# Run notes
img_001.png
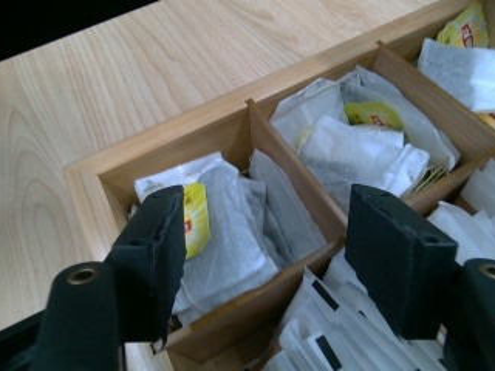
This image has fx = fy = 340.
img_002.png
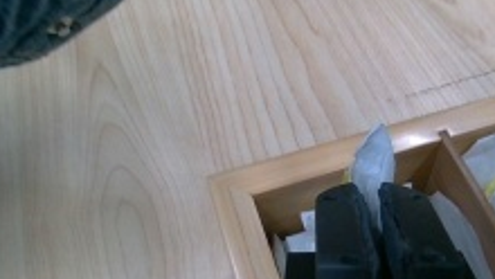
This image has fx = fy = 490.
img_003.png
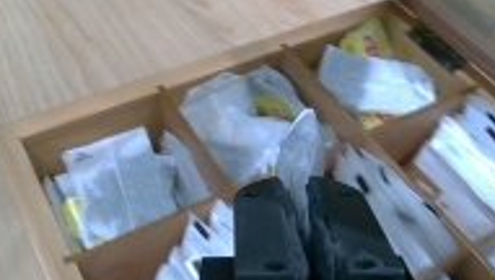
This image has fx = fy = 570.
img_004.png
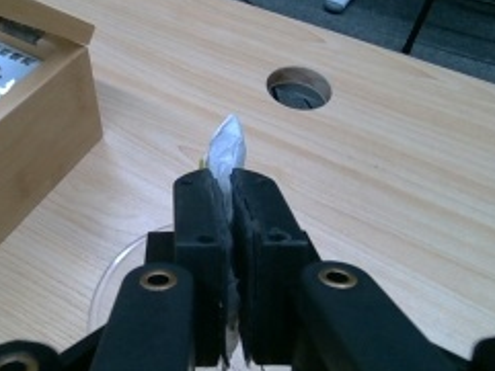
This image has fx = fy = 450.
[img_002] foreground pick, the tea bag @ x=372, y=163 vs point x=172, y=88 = tea bag @ x=372, y=163
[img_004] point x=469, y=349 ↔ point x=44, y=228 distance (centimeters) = 23.7
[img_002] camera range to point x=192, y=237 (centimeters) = 23.0
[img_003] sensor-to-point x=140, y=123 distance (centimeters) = 27.3
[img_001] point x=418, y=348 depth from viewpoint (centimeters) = 8.8
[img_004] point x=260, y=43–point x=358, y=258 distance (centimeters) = 20.3
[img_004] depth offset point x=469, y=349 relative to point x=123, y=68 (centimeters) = -9.3
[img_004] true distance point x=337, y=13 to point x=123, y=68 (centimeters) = 144.9
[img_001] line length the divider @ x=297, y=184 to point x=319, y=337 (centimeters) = 5.6
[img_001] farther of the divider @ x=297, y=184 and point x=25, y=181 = point x=25, y=181
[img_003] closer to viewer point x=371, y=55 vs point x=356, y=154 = point x=356, y=154
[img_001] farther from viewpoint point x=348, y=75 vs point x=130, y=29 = point x=130, y=29
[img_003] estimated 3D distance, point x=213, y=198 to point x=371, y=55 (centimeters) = 14.2
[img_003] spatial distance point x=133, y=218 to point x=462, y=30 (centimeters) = 18.7
